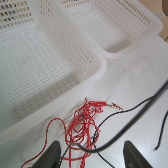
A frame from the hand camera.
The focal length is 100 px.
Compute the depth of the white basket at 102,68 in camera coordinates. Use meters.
0.204 metres

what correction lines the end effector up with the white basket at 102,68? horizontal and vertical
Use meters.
Right by 0.022 metres; up by 0.032 metres

